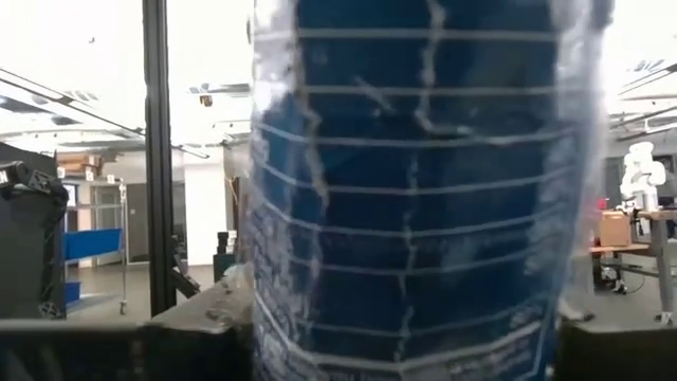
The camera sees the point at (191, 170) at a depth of 3.6 meters.
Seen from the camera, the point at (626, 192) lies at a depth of 2.7 meters.
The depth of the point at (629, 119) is 4.0 meters.
